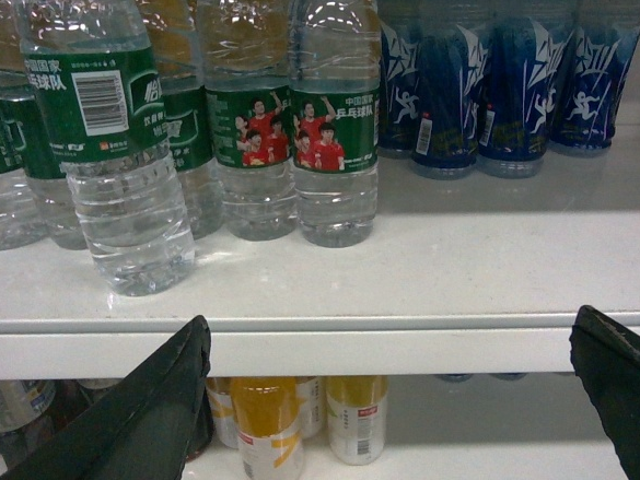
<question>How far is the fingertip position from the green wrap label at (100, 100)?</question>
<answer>20 cm</answer>
